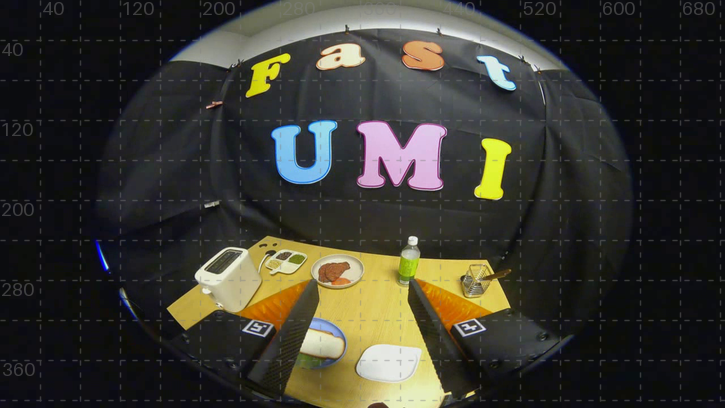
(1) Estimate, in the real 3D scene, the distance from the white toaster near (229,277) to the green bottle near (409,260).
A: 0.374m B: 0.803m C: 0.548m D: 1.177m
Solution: C: 0.548m
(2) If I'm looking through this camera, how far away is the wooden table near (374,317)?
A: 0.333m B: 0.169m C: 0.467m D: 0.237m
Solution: C: 0.467m
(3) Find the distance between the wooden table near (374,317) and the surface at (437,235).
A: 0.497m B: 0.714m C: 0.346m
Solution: A: 0.497m
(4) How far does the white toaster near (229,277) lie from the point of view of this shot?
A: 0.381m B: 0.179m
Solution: A: 0.381m
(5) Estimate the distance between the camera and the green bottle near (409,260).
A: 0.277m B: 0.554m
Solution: B: 0.554m
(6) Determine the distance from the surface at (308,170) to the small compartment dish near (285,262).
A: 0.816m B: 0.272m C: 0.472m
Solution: C: 0.472m
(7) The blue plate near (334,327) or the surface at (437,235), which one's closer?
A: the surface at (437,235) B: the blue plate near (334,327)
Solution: B: the blue plate near (334,327)
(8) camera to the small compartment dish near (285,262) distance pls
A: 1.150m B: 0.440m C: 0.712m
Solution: C: 0.712m
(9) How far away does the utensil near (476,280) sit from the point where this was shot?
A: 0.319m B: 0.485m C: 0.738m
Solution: B: 0.485m
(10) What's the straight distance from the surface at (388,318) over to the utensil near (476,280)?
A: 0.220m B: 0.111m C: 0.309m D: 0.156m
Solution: C: 0.309m
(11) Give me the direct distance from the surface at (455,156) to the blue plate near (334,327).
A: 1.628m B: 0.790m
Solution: B: 0.790m
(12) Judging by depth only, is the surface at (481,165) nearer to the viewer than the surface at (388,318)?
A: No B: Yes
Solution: A: No
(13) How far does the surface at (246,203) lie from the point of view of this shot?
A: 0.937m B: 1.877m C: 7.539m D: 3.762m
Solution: A: 0.937m
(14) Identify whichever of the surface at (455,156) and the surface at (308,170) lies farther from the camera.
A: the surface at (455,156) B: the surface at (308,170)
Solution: B: the surface at (308,170)
